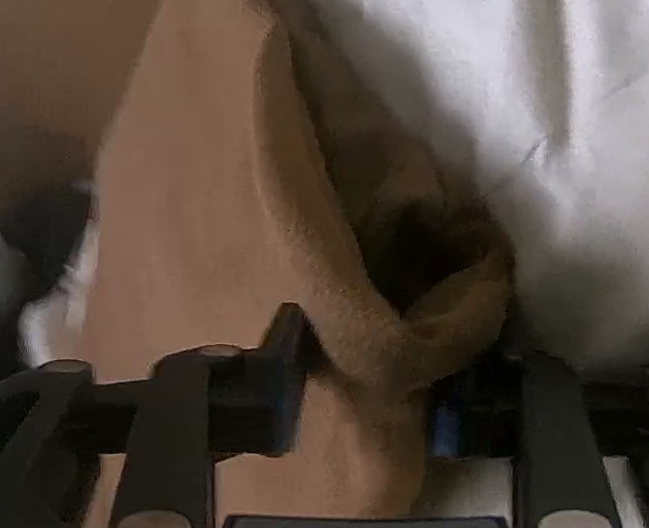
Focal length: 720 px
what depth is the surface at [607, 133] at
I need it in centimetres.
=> 11.1
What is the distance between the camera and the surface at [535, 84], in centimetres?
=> 12.6
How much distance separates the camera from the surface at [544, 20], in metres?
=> 0.125
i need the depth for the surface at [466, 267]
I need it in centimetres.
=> 13.1
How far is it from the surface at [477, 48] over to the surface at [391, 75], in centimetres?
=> 3.5
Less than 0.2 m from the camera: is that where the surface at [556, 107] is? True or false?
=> true
